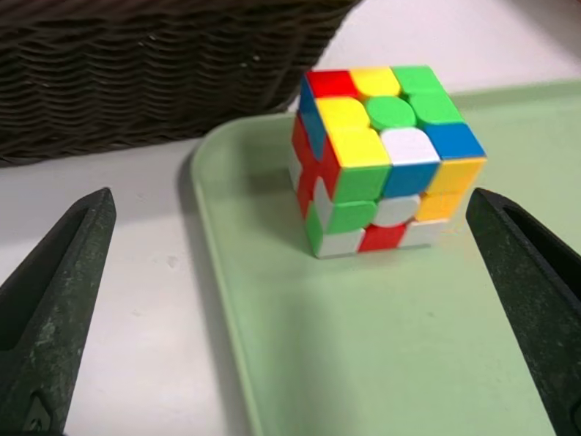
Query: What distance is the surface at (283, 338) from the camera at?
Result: 185 mm
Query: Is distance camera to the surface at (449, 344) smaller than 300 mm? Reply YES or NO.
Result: YES
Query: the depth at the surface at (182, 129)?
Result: 233 mm
